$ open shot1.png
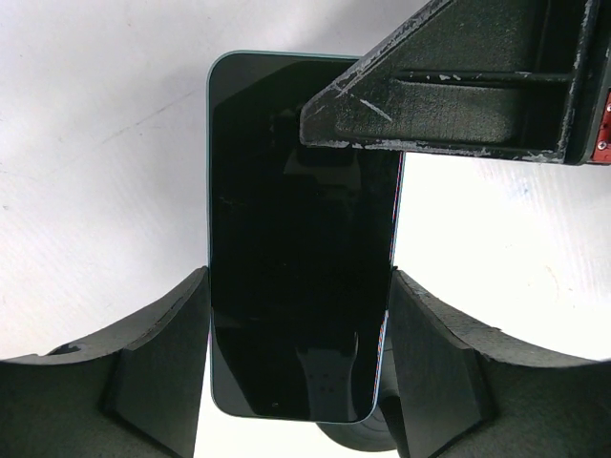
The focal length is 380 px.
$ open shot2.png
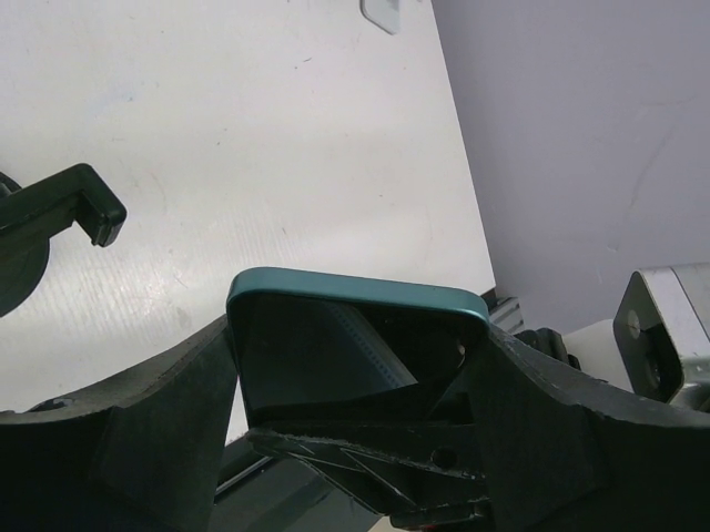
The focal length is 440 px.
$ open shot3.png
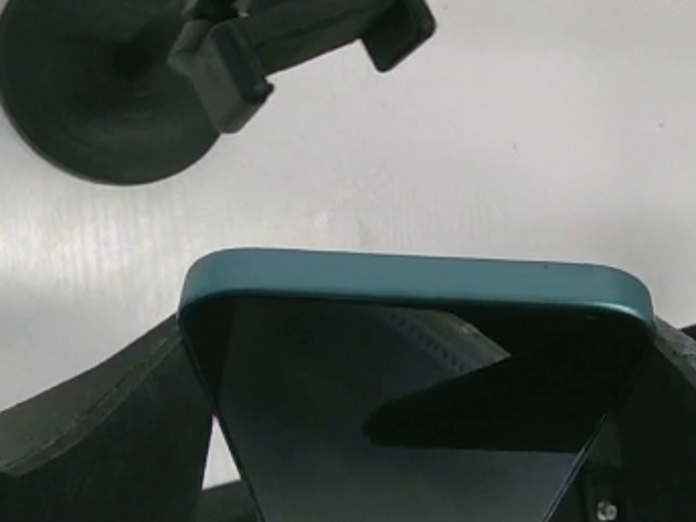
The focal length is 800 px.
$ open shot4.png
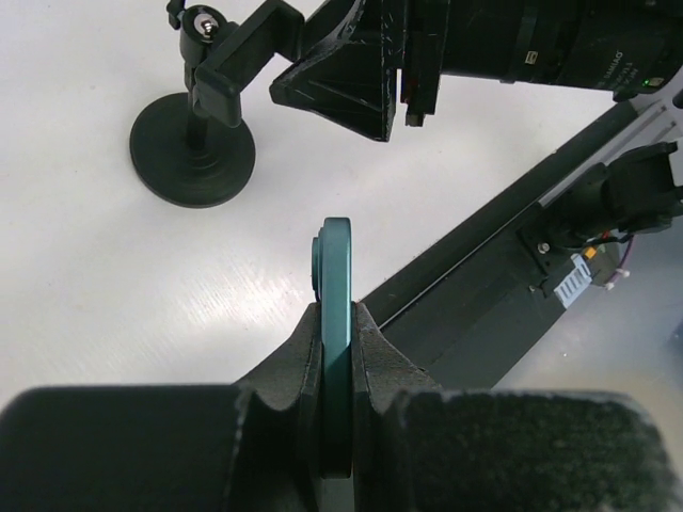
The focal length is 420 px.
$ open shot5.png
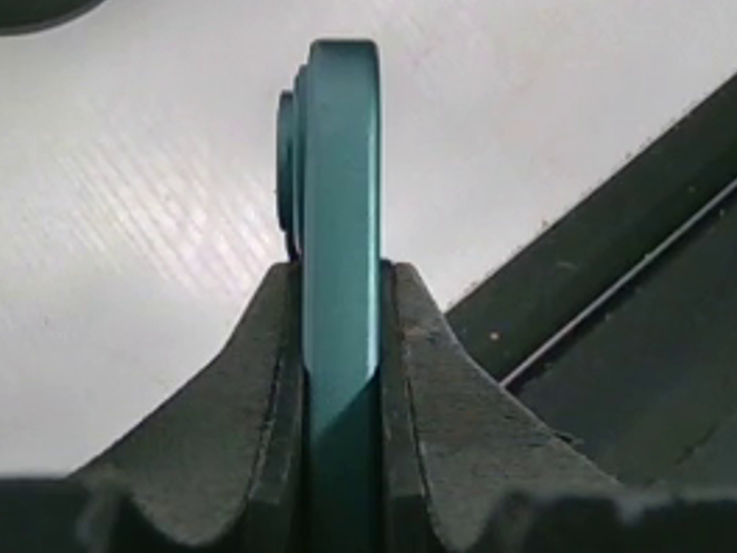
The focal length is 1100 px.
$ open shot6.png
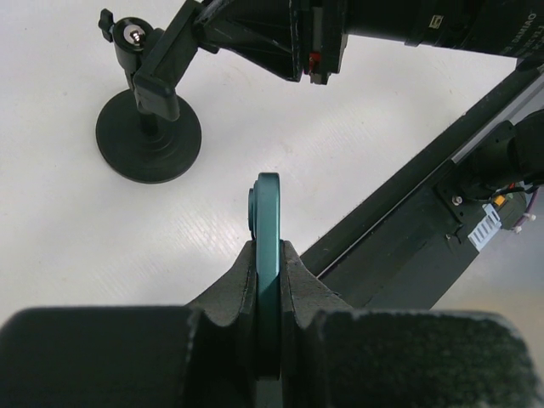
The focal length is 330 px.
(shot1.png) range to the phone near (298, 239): 14cm
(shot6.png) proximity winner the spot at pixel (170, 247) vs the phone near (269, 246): the phone near (269, 246)
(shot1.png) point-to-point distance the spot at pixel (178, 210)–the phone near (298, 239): 10cm
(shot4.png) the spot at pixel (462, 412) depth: 3cm
